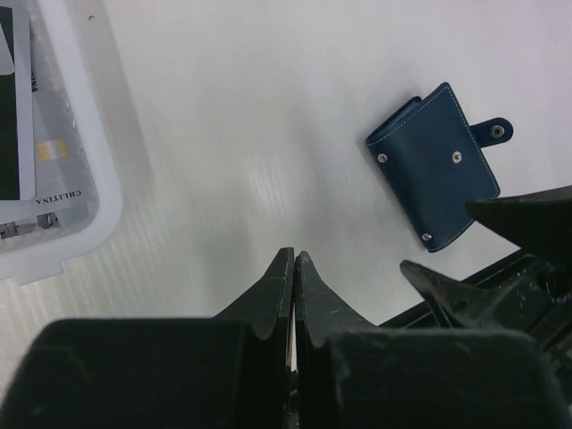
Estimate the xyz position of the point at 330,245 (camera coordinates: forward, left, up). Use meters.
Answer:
(0.238, -0.027, -0.021)

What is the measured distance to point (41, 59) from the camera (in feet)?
0.518

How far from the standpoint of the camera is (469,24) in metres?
0.316

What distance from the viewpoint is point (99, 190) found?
139 mm

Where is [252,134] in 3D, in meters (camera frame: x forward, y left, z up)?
(0.215, 0.023, 0.049)

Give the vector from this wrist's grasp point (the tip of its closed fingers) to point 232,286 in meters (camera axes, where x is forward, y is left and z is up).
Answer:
(0.056, 0.035, -0.023)

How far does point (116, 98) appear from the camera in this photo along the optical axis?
0.590ft

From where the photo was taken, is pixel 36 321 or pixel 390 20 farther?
pixel 390 20

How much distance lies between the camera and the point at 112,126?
0.179m

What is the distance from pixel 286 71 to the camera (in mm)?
227

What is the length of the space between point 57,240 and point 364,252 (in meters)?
0.187

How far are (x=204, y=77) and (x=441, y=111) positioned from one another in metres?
0.172

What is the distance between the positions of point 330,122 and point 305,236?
0.081 meters

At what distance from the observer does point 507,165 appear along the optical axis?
0.336m

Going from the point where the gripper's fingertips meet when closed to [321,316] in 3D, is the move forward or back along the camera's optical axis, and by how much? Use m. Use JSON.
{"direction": "back", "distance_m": 0.071}

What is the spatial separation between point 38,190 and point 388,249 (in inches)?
8.61

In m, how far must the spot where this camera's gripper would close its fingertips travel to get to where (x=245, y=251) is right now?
0.067

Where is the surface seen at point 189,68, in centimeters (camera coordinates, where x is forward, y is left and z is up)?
(19.8, 5.7, 8.4)

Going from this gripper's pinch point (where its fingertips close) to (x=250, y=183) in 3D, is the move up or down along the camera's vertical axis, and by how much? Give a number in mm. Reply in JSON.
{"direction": "up", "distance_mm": 38}

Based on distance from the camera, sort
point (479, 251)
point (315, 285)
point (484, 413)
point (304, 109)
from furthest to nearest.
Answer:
point (479, 251) > point (304, 109) > point (315, 285) > point (484, 413)

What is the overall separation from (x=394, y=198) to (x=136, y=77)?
0.628 feet

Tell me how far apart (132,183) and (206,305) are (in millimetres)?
78

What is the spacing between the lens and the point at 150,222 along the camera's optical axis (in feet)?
0.610

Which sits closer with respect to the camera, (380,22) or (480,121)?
(380,22)

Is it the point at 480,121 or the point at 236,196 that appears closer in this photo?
the point at 236,196

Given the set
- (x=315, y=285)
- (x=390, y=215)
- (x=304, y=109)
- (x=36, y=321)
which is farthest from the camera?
(x=390, y=215)

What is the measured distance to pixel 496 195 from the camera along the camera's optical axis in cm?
28.5
